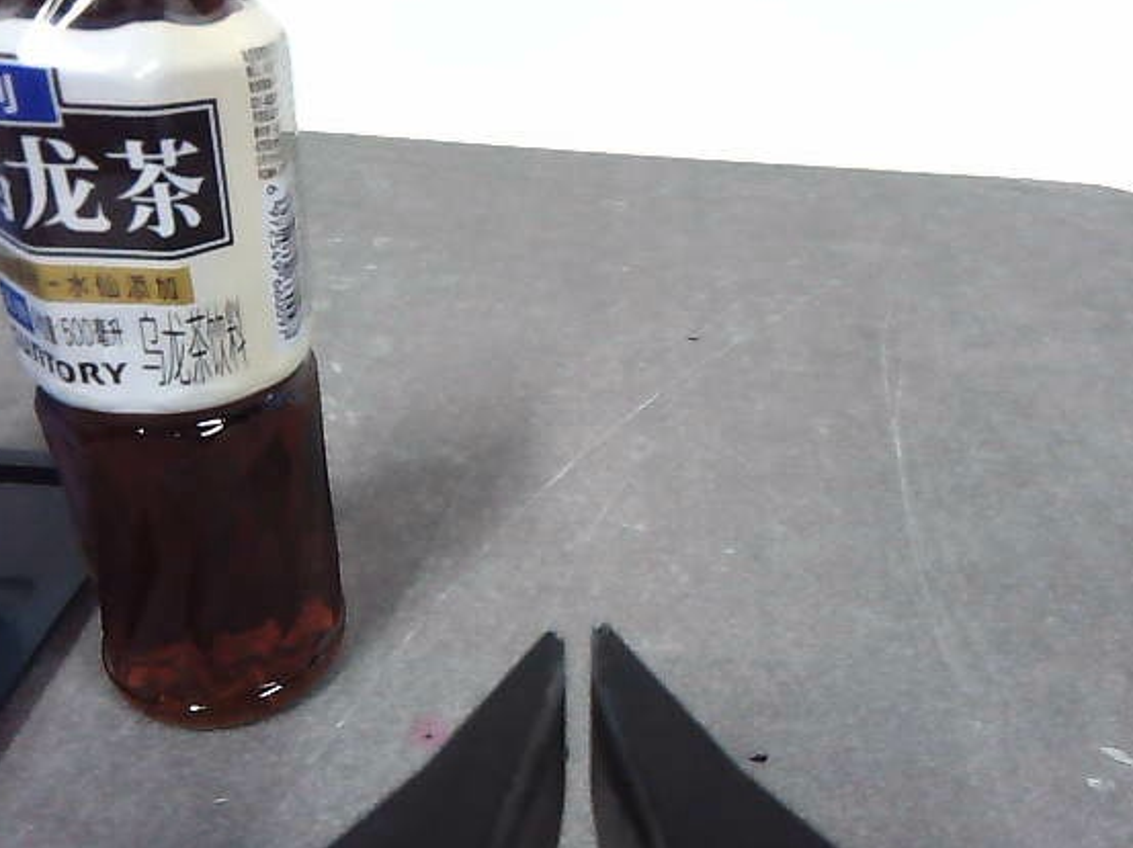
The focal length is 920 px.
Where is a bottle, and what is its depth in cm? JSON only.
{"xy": [113, 78], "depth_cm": 15.7}
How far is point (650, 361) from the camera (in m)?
0.425
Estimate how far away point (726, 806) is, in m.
0.078
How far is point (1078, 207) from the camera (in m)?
0.656
